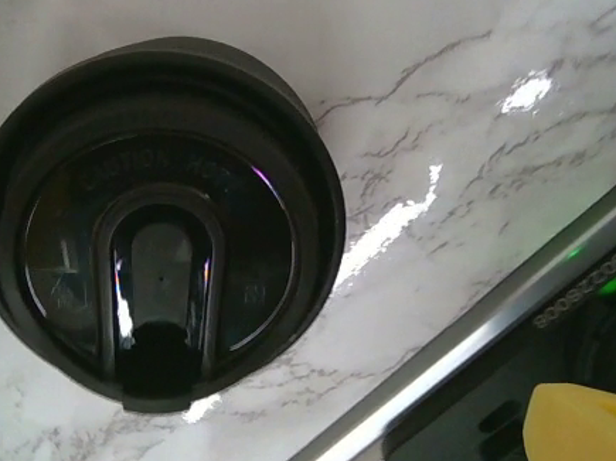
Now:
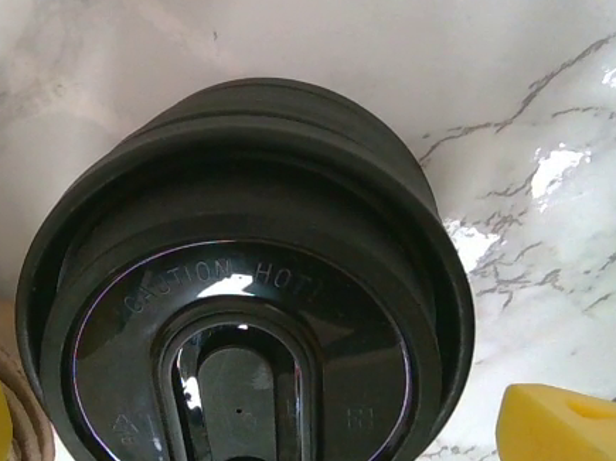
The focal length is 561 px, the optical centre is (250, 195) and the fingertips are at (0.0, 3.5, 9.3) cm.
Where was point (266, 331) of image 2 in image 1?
[191, 212]
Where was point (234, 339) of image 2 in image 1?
[164, 218]
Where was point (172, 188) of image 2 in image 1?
[126, 94]
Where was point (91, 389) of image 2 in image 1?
[38, 255]
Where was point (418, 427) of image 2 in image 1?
[296, 305]
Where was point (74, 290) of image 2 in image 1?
[39, 164]
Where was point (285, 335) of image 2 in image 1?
[205, 216]
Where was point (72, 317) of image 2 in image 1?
[34, 187]
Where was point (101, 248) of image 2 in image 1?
[65, 130]
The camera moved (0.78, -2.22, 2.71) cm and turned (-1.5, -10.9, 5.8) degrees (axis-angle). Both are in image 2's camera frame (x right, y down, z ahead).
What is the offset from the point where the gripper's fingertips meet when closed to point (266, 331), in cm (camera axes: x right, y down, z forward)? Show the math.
In image 1: (191, 212)
Lens distortion: small
Corrected for the turn = (191, 212) rotated by (1.5, 10.9, -5.8) degrees = (299, 198)
Disparity in y = 198 - 331 = -133 px
Pixels from centre = 198 - 195 = 3 px
Depth = (focal length * move down - pixels from centre * move ahead) / disparity = (561 * (-2.22) - 3 * 2.71) / (-133) = (-1245.42 - 8.13) / (-133) = -1253.55 / (-133) = 9.4 cm
Right of the camera = (x - centre x) * depth / focal length = (266 - 250) * 9.4 / 561 = 0.3 cm
Down from the camera = (y - centre y) * depth / focal length = (331 - 195) * 9.4 / 561 = 2.3 cm
Offset = (right, down, depth) - fingertips = (0.3, 2.3, 9.4) - (0.0, 3.5, 9.3) = (0.3, -1.2, 0.1) cm
If I closed now, would that point be between the fingertips? maybe
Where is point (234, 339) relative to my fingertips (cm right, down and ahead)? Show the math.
In image 1: (164, 218)
Lens distortion: small
Corrected for the turn = (164, 218) rotated by (1.5, 10.9, -5.8) degrees = (273, 206)
Disparity in y = 206 - 339 = -133 px
Pixels from centre = 206 - 195 = 11 px
Depth = (focal length * move down - pixels from centre * move ahead) / disparity = (561 * (-2.22) - 11 * 2.71) / (-133) = (-1245.42 - 29.81) / (-133) = -1275.23 / (-133) = 9.6 cm
Right of the camera = (x - centre x) * depth / focal length = (234 - 250) * 9.6 / 561 = -0.3 cm
Down from the camera = (y - centre y) * depth / focal length = (339 - 195) * 9.6 / 561 = 2.5 cm
Offset = (right, down, depth) - fingertips = (-0.3, 2.5, 9.6) - (0.0, 3.5, 9.3) = (-0.3, -1.0, 0.3) cm
If I closed now, would that point be between the fingertips? maybe
